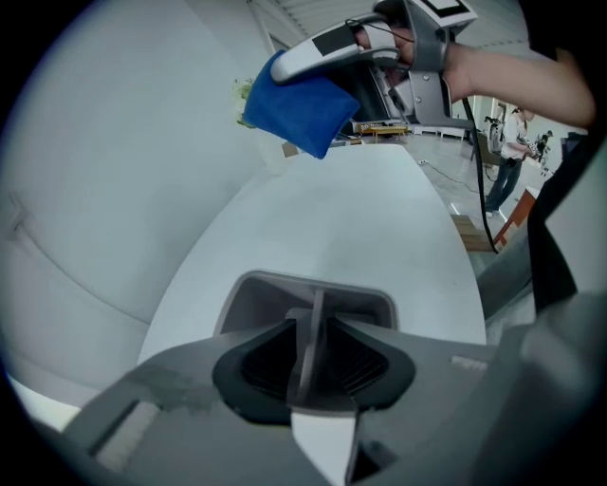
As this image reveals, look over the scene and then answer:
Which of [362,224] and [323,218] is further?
[323,218]

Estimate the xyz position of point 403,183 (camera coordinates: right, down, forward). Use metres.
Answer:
(0.213, -0.141, 0.270)

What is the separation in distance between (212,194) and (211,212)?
0.083m

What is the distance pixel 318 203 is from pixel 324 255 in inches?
5.58

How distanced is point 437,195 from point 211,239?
56.1 cm

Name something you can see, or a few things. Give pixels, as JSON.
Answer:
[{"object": "box", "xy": [253, 302]}]

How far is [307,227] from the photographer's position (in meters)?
0.263

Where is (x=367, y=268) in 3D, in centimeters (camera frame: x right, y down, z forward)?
(7.8, 2.8, 17.8)

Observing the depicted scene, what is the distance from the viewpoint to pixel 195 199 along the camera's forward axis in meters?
0.480

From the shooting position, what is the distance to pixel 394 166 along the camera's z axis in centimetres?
33.1

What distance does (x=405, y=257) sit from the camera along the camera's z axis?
0.555ft

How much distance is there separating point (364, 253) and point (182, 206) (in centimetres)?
62.4

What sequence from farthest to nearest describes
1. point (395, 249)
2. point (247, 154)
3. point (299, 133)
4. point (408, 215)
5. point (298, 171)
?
point (247, 154)
point (298, 171)
point (408, 215)
point (395, 249)
point (299, 133)

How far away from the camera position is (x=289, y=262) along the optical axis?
0.222m

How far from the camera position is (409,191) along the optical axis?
24.9 centimetres

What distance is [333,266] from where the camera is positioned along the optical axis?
19.6 cm

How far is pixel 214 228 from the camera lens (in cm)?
40.5
